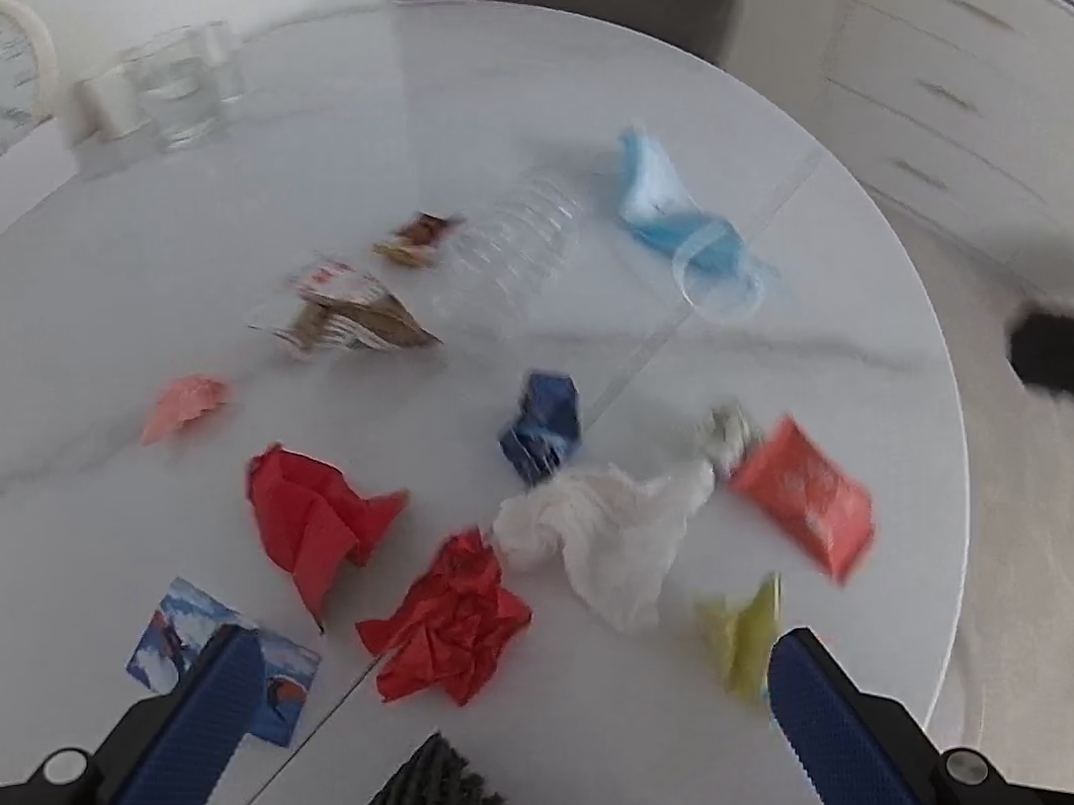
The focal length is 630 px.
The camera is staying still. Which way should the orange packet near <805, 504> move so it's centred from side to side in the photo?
left
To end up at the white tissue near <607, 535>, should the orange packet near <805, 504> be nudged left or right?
left
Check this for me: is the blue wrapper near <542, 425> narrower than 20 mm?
No.
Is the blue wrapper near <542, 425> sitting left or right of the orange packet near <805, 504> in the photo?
left
